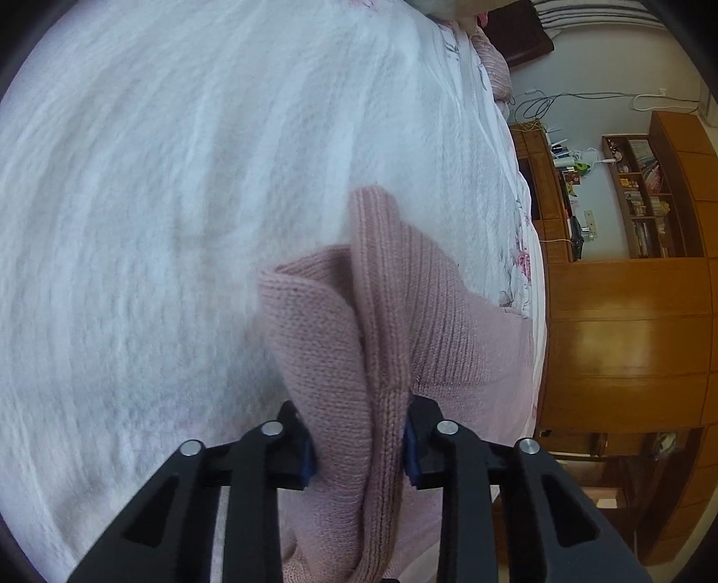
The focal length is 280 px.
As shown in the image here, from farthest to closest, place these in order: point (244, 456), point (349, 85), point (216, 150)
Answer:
point (349, 85) > point (216, 150) > point (244, 456)

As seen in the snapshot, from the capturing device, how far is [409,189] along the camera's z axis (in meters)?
0.17

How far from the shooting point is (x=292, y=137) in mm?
106

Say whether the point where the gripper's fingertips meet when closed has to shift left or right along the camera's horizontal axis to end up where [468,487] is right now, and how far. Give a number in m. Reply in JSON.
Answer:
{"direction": "right", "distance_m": 0.026}

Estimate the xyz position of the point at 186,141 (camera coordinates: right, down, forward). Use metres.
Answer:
(-0.062, -0.058, 0.072)

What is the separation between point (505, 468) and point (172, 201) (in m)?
0.13

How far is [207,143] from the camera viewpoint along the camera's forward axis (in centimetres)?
7.8

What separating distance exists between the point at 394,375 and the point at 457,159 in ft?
0.75

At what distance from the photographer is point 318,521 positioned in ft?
0.24

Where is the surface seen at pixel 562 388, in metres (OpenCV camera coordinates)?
(1.321, 0.546, 1.370)

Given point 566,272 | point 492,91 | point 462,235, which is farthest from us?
point 566,272

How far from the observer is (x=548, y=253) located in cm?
151.4

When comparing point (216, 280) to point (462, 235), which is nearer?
point (216, 280)

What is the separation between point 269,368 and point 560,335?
188.8cm

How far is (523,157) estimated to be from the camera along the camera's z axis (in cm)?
159.6

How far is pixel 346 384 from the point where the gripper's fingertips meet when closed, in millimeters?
58

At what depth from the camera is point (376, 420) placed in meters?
0.08

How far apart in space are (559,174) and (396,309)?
2.40 metres

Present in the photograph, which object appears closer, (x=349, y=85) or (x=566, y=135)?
(x=349, y=85)

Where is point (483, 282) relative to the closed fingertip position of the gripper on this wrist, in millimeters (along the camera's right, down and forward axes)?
(126, -56, 129)

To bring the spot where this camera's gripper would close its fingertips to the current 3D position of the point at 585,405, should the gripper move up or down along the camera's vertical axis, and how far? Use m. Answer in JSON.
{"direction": "down", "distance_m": 0.617}

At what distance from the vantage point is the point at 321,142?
0.12 metres

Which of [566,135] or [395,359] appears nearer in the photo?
[395,359]

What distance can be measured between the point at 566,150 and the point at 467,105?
218.6cm

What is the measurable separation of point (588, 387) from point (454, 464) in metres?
1.93

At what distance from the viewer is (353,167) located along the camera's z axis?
13.3 centimetres

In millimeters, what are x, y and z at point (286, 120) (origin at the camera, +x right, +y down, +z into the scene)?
(-33, -84, 103)
